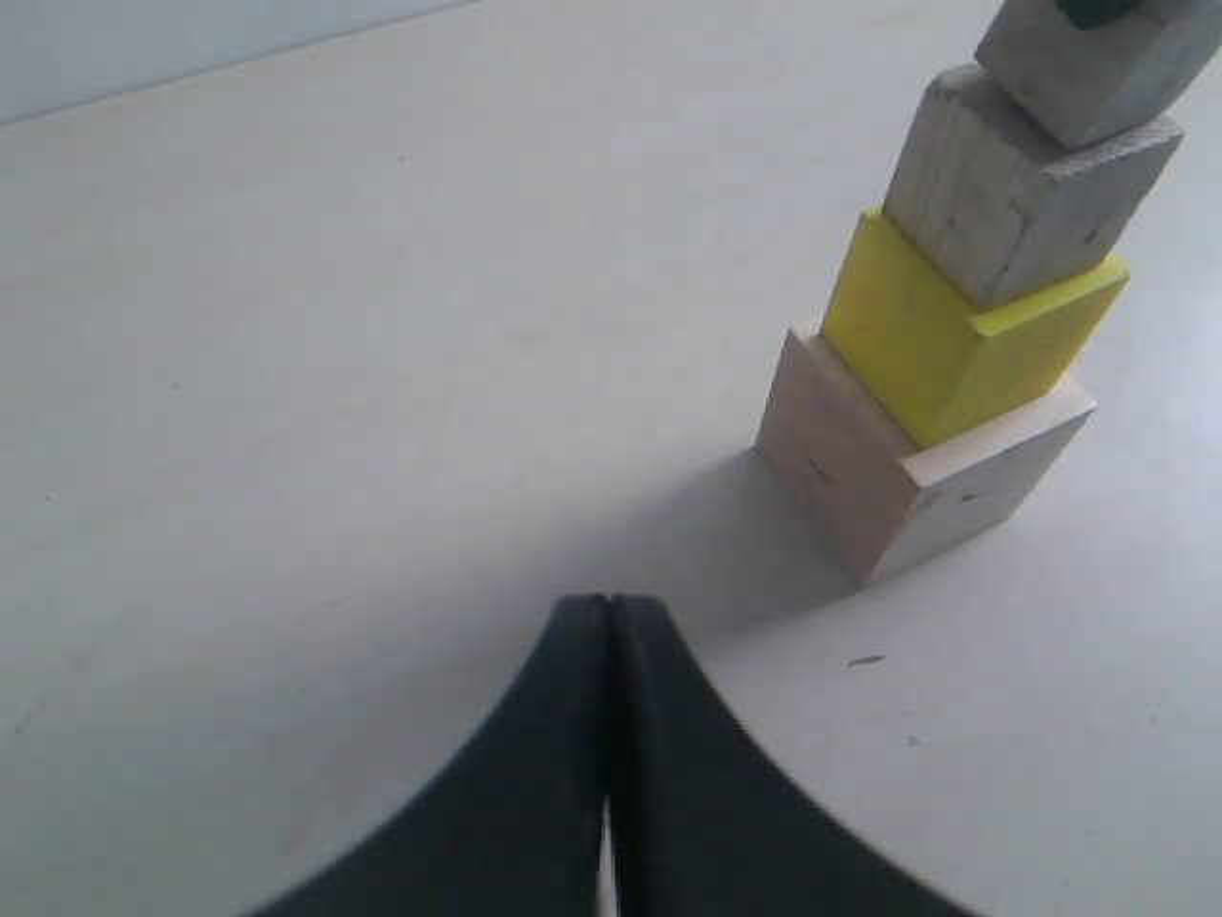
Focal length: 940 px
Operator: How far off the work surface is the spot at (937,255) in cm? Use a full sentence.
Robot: The spot at (937,255) is 14.6 cm above the work surface.
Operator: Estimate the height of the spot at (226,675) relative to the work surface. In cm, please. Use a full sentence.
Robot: The spot at (226,675) is 0.0 cm above the work surface.
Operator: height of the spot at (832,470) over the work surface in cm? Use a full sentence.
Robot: Measured up from the work surface, the spot at (832,470) is at 4.1 cm.
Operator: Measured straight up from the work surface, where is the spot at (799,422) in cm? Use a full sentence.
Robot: Relative to the work surface, the height of the spot at (799,422) is 4.3 cm.
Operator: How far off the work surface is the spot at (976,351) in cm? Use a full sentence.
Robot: Measured up from the work surface, the spot at (976,351) is at 13.3 cm.
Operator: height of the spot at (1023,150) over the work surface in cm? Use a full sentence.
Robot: The spot at (1023,150) is 19.0 cm above the work surface.
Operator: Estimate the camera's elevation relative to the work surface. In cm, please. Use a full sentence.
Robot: The camera is 34.6 cm above the work surface.
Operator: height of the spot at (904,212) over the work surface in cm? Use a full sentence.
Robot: The spot at (904,212) is 15.0 cm above the work surface.
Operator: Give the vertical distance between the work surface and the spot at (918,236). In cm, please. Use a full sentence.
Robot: Measured up from the work surface, the spot at (918,236) is at 14.7 cm.
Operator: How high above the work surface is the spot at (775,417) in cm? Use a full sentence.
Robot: The spot at (775,417) is 3.0 cm above the work surface.
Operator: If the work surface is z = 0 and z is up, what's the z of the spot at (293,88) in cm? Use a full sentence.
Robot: Relative to the work surface, the height of the spot at (293,88) is 0.0 cm.
